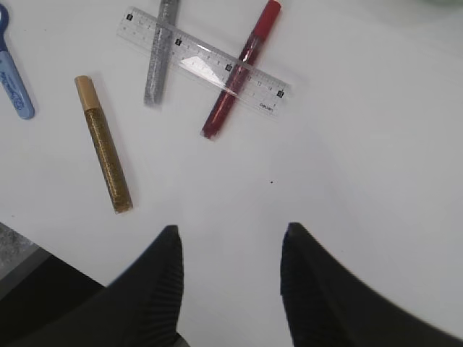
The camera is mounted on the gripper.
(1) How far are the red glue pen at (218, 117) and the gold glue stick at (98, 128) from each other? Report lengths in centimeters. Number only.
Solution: 11.0
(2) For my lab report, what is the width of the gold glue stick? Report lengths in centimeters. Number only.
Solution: 1.6
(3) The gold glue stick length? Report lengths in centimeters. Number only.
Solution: 13.0
